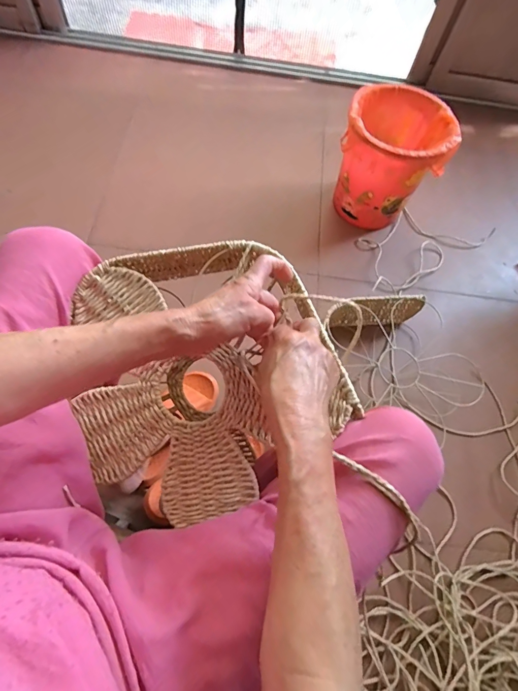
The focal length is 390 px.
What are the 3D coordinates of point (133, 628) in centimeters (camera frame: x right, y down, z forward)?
(-10.5, 23.6, 32.3)

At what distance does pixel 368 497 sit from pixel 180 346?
0.747 feet

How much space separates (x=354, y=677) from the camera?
252 millimetres

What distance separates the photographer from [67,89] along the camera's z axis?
1.158m

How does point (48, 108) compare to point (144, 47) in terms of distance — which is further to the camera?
point (144, 47)

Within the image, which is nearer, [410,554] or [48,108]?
[410,554]

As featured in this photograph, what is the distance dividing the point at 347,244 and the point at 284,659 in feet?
3.094

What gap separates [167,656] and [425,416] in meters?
0.676

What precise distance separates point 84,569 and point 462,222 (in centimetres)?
116.5

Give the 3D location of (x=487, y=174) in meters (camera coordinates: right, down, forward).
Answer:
(0.684, -0.511, 1.155)

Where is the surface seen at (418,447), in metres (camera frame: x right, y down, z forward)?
(0.160, 0.102, 0.389)

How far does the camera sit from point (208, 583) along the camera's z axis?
1.148 ft

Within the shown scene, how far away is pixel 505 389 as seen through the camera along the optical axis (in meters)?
0.880

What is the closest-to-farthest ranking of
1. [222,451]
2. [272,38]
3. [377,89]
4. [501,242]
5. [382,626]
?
[222,451], [382,626], [377,89], [501,242], [272,38]

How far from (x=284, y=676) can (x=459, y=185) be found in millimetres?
1227

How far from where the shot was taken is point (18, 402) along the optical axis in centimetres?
29.6

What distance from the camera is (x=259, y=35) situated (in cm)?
160.4

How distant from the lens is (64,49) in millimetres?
1228

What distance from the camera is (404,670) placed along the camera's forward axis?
640mm

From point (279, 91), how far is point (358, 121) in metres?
0.602

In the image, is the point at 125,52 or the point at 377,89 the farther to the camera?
the point at 125,52

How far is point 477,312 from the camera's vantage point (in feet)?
3.215

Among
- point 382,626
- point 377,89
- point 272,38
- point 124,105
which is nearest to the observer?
point 382,626
